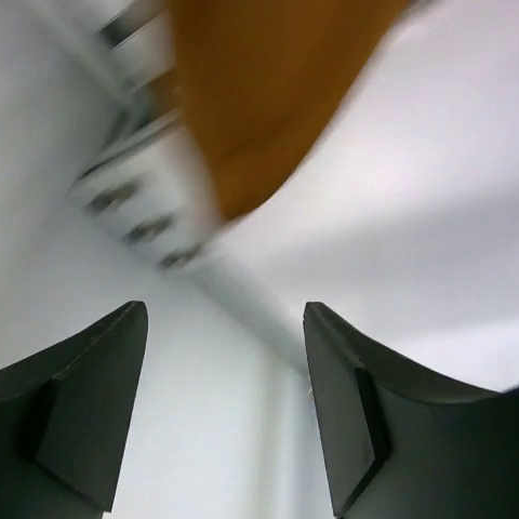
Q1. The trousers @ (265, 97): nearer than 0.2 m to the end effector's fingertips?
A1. Yes.

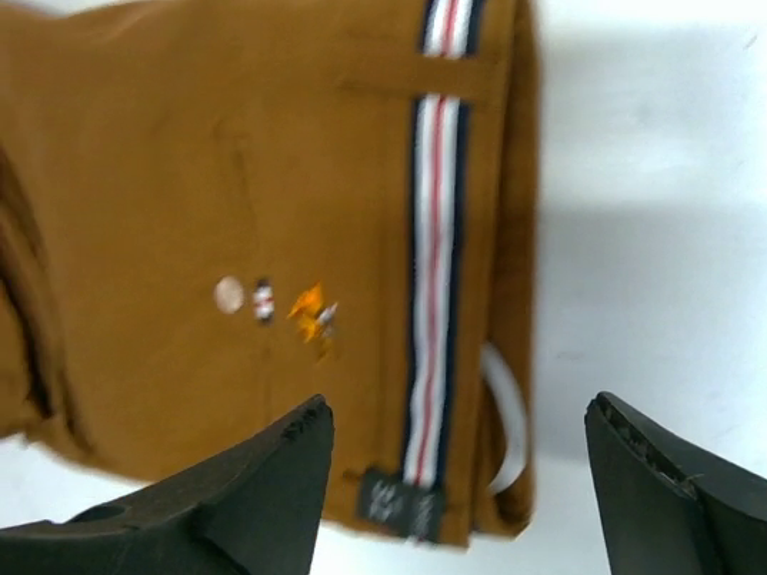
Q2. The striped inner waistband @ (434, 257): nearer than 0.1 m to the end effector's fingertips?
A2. Yes.

